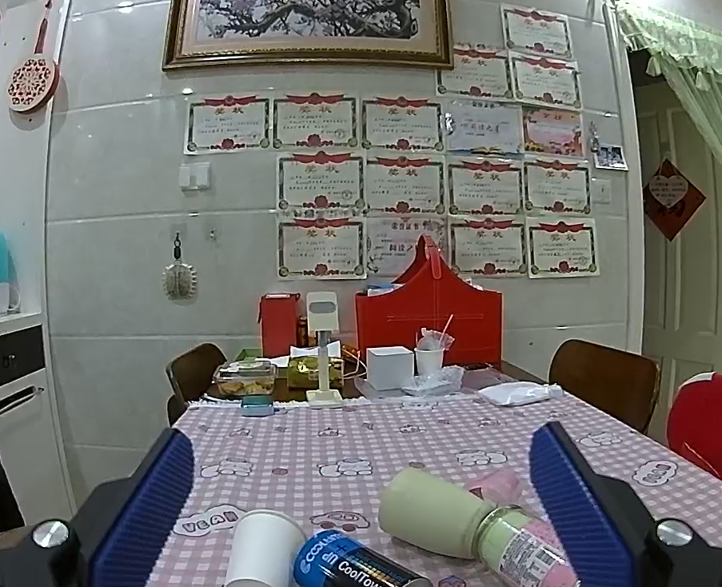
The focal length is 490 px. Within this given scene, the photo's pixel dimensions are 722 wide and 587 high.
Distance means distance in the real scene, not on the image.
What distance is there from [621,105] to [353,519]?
1754 mm

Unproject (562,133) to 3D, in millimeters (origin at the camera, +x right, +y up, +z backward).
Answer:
(710, 564, -1579)

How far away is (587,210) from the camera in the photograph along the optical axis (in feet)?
5.256

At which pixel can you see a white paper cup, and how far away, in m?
[261, 563], 0.363 m

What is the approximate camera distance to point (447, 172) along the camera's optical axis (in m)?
1.553

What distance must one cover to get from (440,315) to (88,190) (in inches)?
47.67

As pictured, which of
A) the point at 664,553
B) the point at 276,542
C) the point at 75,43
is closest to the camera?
the point at 664,553

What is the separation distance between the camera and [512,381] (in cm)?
112.9

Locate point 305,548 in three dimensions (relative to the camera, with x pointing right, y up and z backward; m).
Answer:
(-0.047, -0.218, -0.383)

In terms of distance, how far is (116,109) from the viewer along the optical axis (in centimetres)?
144.6

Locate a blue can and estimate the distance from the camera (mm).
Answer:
(365, 585), 329 mm

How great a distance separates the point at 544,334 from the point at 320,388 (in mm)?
913

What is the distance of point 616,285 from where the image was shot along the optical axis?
1.628 metres

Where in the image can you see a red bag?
[429, 317]

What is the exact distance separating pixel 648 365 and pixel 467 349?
53.2 centimetres

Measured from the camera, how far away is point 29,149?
139.5 centimetres

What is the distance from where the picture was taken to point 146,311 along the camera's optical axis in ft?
4.911

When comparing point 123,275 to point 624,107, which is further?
point 624,107

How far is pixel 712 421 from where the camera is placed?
73.6 cm

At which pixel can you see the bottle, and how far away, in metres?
(484,537), 0.410 metres
